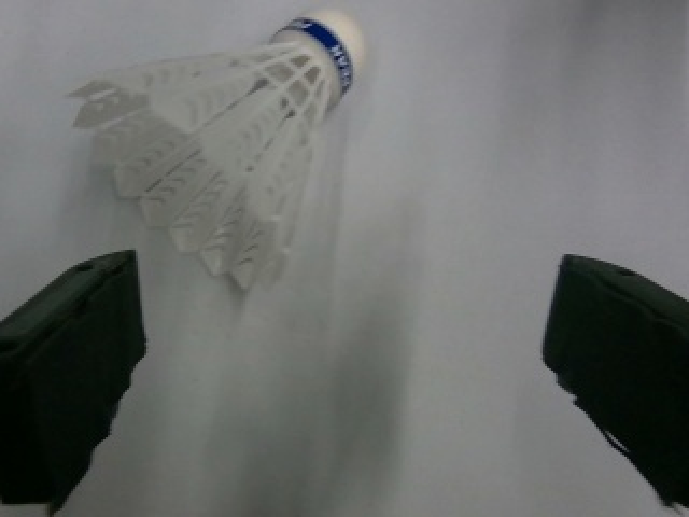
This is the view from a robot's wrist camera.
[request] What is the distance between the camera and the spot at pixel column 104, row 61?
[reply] It's roughly 142 mm from the lens.
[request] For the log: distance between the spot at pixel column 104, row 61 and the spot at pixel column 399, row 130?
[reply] Roughly 98 mm.
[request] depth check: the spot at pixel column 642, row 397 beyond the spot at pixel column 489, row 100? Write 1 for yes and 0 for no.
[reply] 0
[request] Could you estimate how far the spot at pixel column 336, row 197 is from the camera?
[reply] Roughly 150 mm.
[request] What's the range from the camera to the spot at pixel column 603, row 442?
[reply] Depth: 157 mm.
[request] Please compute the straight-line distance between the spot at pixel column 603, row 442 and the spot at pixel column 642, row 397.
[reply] It comes to 97 mm.
